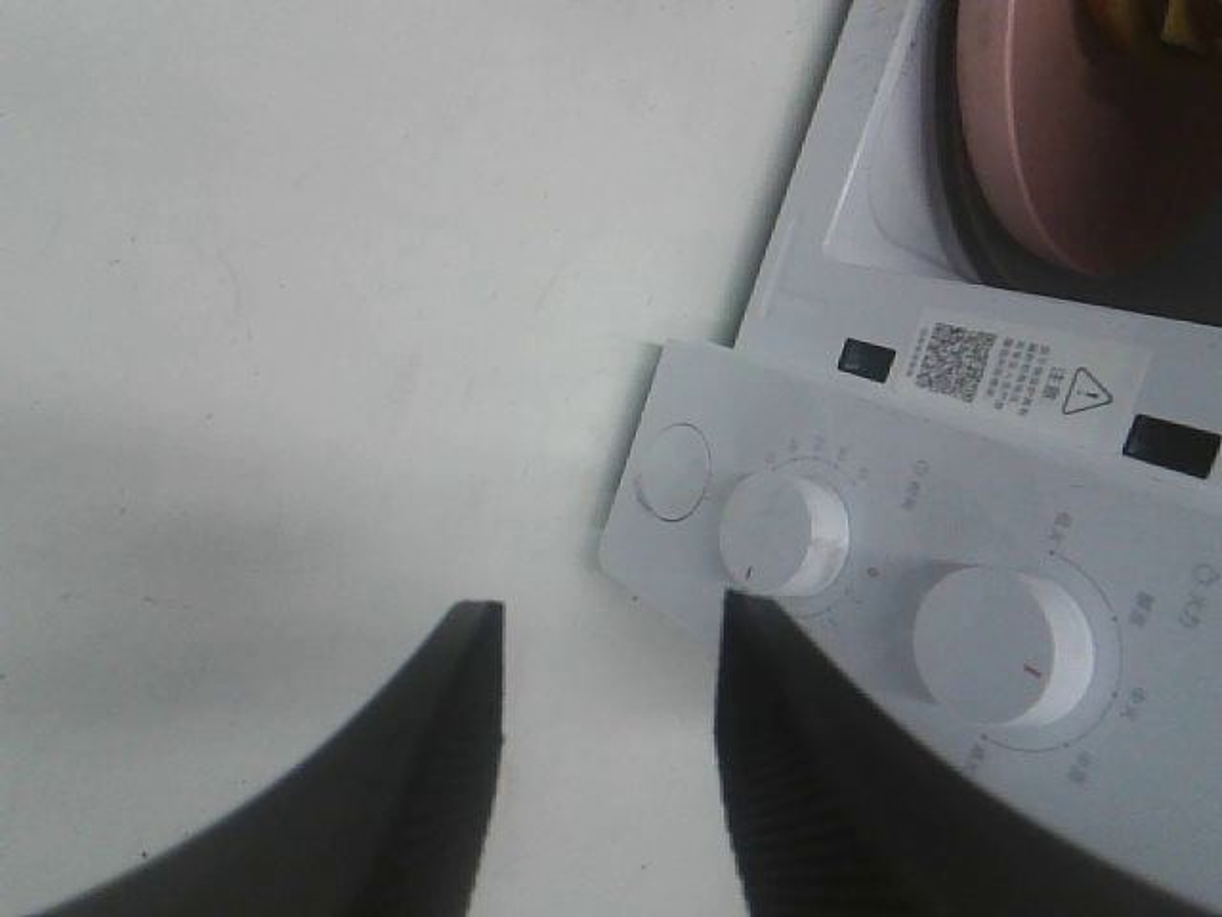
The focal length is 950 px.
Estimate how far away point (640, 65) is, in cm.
34.6
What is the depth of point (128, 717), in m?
0.303
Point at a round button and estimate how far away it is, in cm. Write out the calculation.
Pixel: (783, 520)
Edge pixels: (720, 533), (848, 533)
Size in pixels = 848 - 720 = 128 px
Actual size ≈ 4.1 cm
Distance from the camera = focal length * actual size / size in pixels = 950 * 4.1 / 128 = 30.4 cm
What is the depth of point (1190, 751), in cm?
20.8
